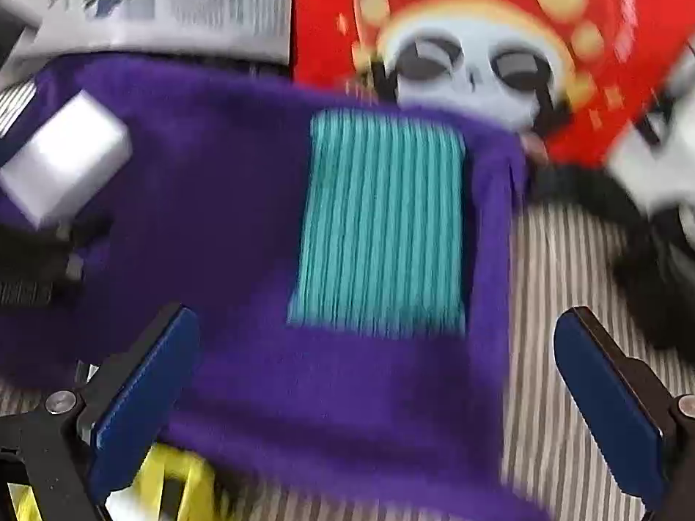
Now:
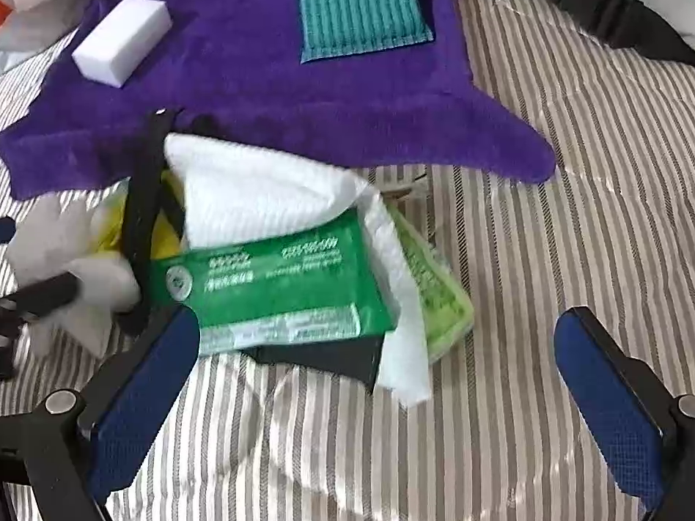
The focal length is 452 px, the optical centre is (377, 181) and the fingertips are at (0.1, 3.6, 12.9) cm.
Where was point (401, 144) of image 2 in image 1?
[387, 483]
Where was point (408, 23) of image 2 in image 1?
[442, 304]
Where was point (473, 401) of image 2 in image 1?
out of view
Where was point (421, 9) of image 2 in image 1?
[463, 277]
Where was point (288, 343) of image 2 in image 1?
out of view
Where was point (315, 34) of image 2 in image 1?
[316, 286]
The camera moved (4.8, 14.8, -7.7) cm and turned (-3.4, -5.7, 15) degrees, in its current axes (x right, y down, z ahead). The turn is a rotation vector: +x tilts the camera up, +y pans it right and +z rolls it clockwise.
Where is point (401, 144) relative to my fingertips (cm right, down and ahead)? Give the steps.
In image 1: (387, 483)
Lens distortion: too large to triangulate
Depth ≈ 25.1 cm
Right of the camera = (x - centre x) · depth / focal length = (401 - 377) · 25.1 / 452 = 1.3 cm
Down from the camera = (y - centre y) · depth / focal length = (144 - 181) · 25.1 / 452 = -2.1 cm
Offset = (right, down, depth) - fingertips = (1.3, -2.1, 25.1) - (0.1, 3.6, 12.9) = (1.2, -5.7, 12.2) cm
If I closed now, would that point be between the fingertips? no
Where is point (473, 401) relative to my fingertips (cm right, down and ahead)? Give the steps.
In image 1: out of view, so can't triangulate
Depth ≈ 18.6 cm
Right of the camera ≈ 4.4 cm
Down from the camera ≈ 10.0 cm
Offset = (right, down, depth) - fingertips = (4.4, 10.0, 18.6) - (0.1, 3.6, 12.9) = (4.3, 6.4, 5.7) cm
If I closed now, would that point be between the fingertips? no
